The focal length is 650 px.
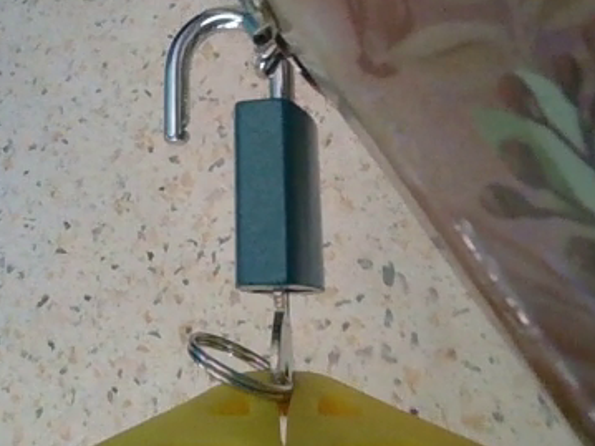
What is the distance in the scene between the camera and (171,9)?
190 mm

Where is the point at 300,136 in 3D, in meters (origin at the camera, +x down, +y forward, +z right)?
(-0.011, 0.084, 0.000)

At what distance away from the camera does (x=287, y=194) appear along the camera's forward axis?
8.1cm

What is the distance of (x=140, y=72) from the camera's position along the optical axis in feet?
0.616

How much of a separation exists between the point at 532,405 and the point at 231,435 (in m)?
0.076

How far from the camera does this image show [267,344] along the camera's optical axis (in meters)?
0.152

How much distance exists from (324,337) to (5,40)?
0.505 feet

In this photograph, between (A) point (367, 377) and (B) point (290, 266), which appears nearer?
(B) point (290, 266)

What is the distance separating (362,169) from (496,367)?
52mm

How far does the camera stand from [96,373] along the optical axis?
0.548 ft

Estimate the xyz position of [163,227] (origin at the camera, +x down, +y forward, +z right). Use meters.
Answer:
(0.001, 0.171, -0.035)

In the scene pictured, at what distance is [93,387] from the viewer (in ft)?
0.546

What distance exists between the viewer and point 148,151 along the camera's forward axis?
0.179 metres

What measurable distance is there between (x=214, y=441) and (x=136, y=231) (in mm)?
107

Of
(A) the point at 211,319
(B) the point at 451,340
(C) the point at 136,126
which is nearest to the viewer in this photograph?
(B) the point at 451,340

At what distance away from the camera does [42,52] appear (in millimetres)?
206

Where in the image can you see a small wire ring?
[219,355]

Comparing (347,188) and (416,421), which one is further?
(347,188)
